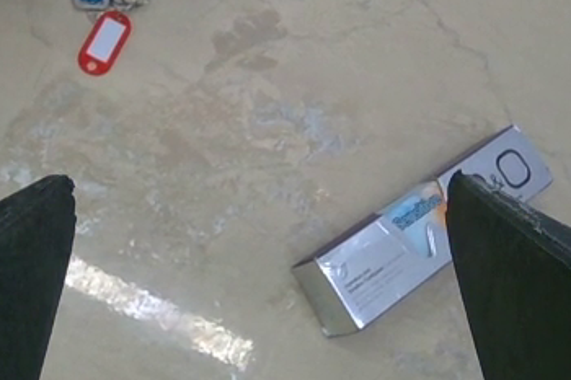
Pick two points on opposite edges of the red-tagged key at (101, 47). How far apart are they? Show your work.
Real size: about 4.7 cm
Edge pixels: (88, 72), (121, 13)
Apparent size = sqrt((121 - 88)^2 + (72 - 13)^2) = 68 px
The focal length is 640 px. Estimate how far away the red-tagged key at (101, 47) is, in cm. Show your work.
Distance from the camera = focal length * real size / apparent size = 640 * 4.7 / 68 = 44.2 cm
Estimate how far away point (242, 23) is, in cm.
46.2
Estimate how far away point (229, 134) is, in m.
0.426
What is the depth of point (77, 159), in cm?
38.9
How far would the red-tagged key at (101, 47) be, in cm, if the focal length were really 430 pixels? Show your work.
Distance from the camera = focal length * real size / apparent size = 430 * 4.7 / 68 = 29.7 cm
